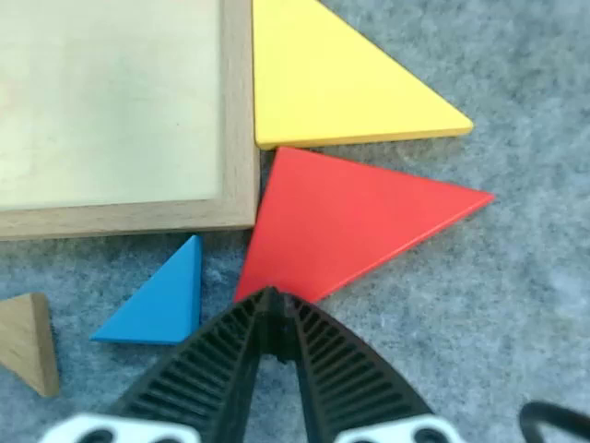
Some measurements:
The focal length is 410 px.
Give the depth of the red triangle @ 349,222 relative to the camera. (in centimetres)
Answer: 12.7 centimetres.
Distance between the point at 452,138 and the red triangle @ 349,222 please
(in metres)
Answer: 0.045 metres.
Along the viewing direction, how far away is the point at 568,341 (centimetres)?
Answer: 12.5 centimetres.
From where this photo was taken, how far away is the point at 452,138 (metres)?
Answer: 0.137 metres.
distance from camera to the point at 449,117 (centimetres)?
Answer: 12.8 centimetres.
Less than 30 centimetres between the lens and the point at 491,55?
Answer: Yes.
